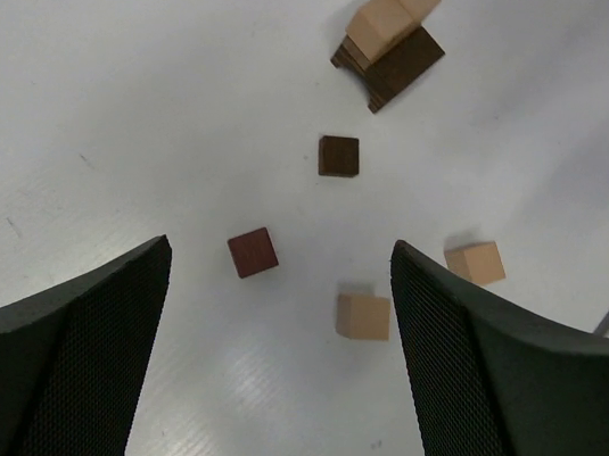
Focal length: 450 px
Prompt: Robot self-check: advance 0.04 meters in gripper direction; still short of the reddish-brown wooden cube at (253, 253)?
Response: yes

Prompt: Fingertips: closer than 0.1 meters to the tower at (388, 42)?
Response: no

Prompt: Which way should the end effector shift to line up with the reddish-brown wooden cube at (253, 253), left or right? Use a full sentence.
Response: Relative to my fingers, the reddish-brown wooden cube at (253, 253) is on my left.

